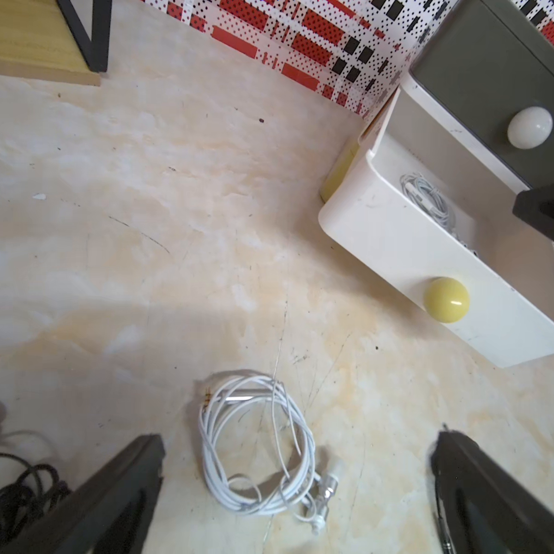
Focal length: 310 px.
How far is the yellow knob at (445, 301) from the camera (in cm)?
19.3
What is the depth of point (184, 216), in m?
0.258
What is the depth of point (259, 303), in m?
0.253
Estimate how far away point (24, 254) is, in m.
0.187
